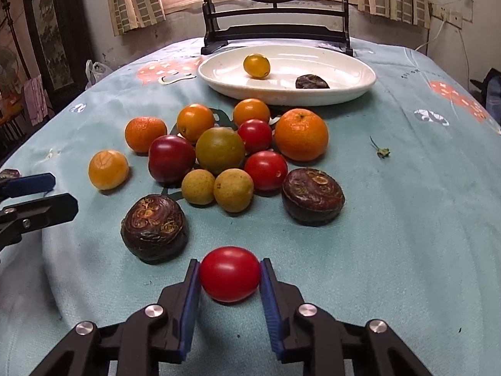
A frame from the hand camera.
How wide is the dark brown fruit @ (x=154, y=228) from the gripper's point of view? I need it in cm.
Maybe 4 cm.

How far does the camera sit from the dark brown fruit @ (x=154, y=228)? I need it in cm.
Maybe 13 cm.

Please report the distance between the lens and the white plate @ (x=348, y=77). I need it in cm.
29 cm.

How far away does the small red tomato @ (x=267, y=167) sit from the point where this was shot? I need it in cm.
Roughly 16 cm from the viewpoint.

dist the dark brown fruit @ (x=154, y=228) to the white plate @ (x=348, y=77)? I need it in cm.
It comes to 35 cm.

